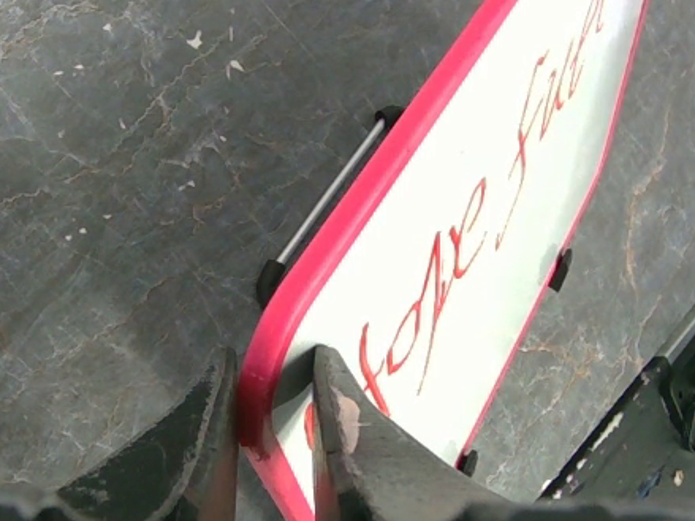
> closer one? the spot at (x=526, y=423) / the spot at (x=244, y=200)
The spot at (x=244, y=200)
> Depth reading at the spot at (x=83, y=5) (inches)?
12 inches
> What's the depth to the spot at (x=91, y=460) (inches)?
11 inches
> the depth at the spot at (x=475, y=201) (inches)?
8 inches
